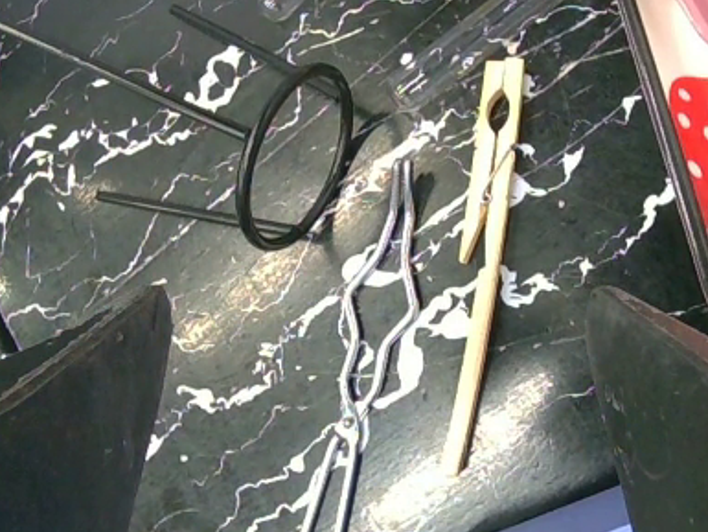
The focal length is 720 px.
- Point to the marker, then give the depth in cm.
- Not in view.
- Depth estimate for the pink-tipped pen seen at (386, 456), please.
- Not in frame.
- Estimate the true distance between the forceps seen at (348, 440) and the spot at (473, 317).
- About 8 centimetres.
